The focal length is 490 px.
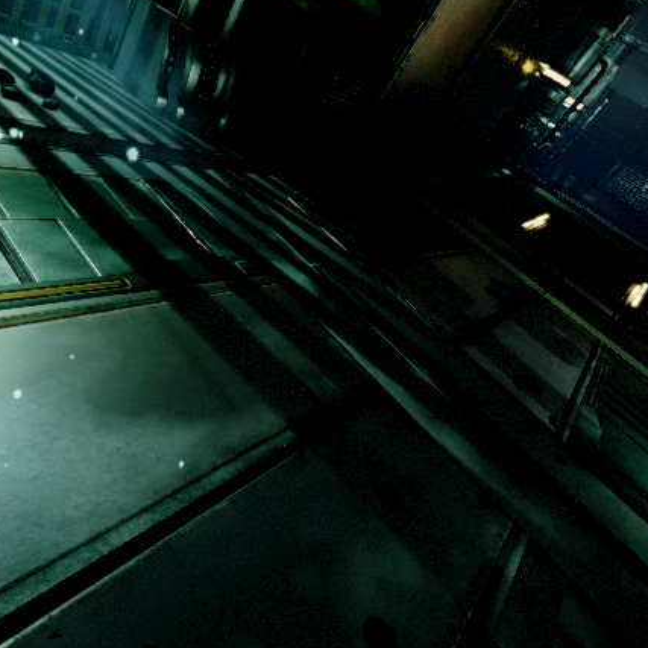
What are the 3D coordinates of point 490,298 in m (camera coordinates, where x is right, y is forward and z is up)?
(1.31, 4.00, 0.23)

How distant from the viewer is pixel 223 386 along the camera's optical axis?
1.57 metres

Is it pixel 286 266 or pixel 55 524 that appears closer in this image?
pixel 55 524

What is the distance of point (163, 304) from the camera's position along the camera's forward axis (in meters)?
1.69

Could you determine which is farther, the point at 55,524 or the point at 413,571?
the point at 413,571

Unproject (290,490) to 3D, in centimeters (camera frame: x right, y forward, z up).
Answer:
(-10, 142, -46)

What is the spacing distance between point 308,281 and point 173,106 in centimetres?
174

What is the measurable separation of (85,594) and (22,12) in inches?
130

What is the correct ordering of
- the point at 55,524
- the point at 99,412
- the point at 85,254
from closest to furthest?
the point at 55,524 → the point at 99,412 → the point at 85,254

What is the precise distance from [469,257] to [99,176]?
3523 mm

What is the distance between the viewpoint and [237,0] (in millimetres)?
3221

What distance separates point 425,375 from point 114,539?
166 cm

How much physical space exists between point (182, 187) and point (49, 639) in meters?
2.10

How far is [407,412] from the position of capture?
6.77ft

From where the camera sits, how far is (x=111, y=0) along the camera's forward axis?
2.99 m

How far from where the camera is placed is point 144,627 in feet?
3.19

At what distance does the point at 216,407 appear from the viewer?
1.48 metres

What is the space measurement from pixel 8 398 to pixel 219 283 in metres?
0.99

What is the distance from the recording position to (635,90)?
470 inches

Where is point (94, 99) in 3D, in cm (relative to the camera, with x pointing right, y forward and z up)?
(-142, 276, 138)

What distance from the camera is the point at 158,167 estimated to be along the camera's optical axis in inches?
99.4

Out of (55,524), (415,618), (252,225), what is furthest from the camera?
(252,225)

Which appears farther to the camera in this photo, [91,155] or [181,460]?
[91,155]
